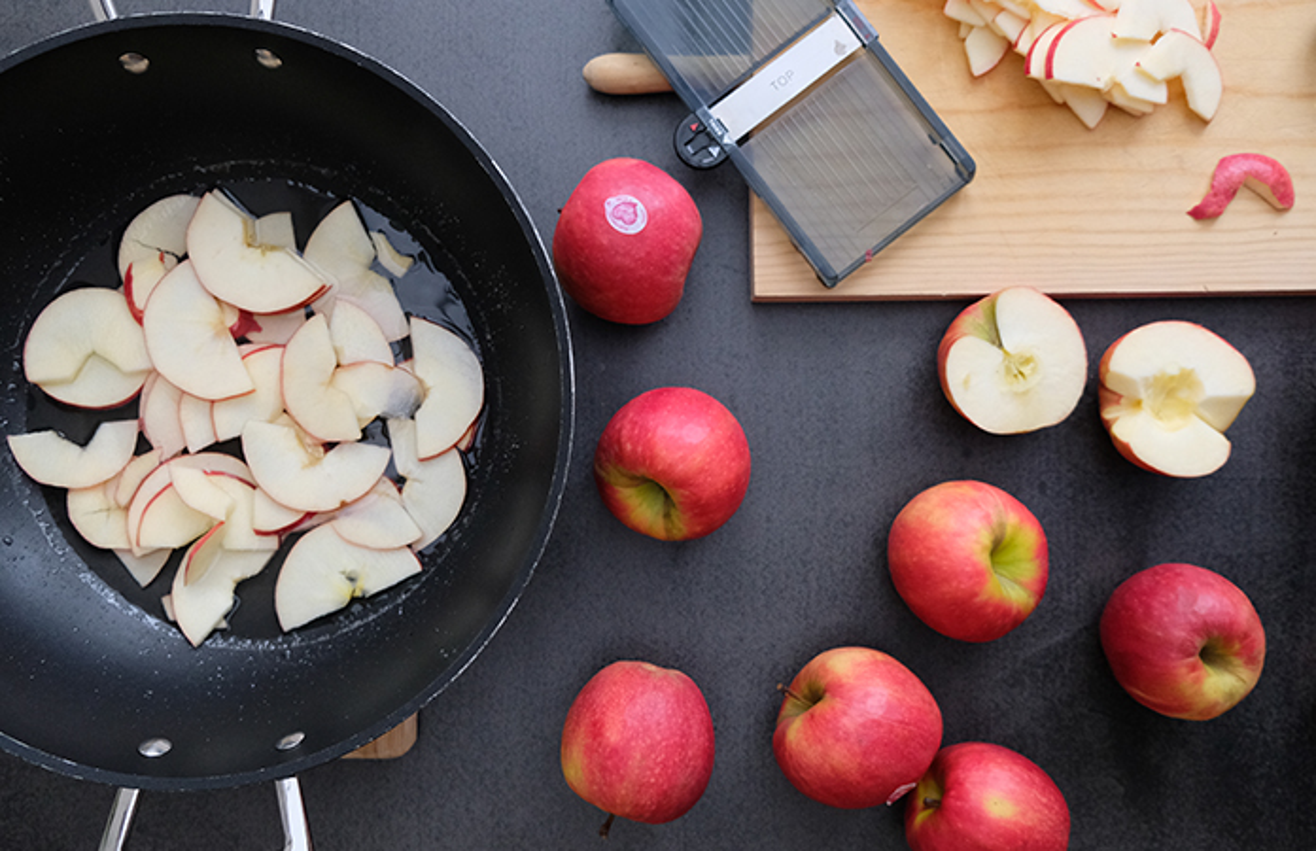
true distance the whole red apple @ (855, 729) to the red and yellow apple @ (638, 744) = 4 in
depth to the whole red apple @ (855, 729) = 15 in
distance camera to the wooden spoon handle @ (624, 74) = 17 in
the red and yellow apple @ (638, 744) range from camera = 15 in
the curved apple peel @ (1250, 178) depth estimate = 17 in
